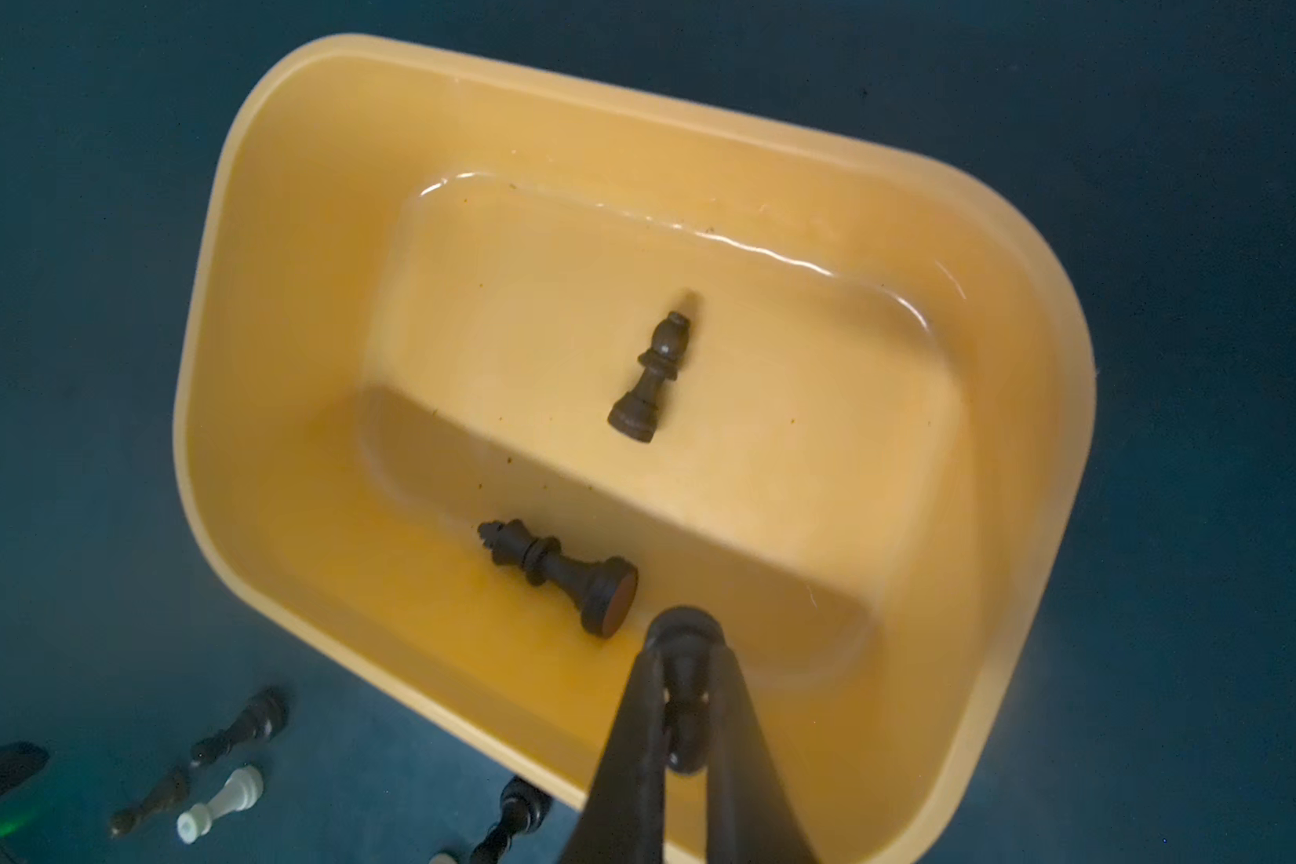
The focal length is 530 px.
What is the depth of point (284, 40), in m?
0.248
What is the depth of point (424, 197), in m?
0.211
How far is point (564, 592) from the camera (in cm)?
19.8
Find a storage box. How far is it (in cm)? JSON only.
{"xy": [290, 331], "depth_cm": 19.5}
